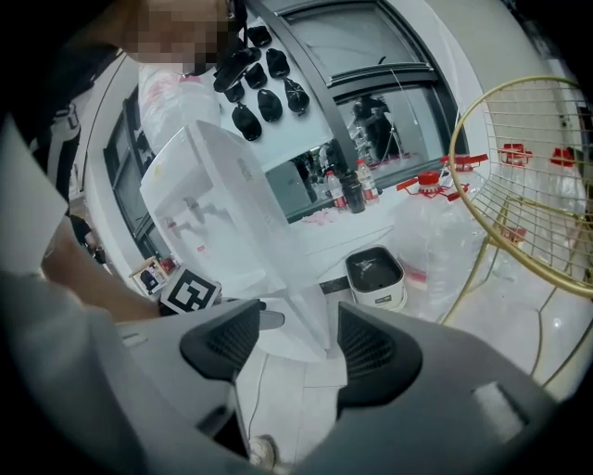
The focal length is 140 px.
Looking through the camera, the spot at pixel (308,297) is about 45.7 cm away.
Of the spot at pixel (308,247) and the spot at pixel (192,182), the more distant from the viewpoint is the spot at pixel (308,247).
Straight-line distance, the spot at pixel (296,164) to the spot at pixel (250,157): 50.4 cm.
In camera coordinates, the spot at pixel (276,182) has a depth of 93.2 cm.
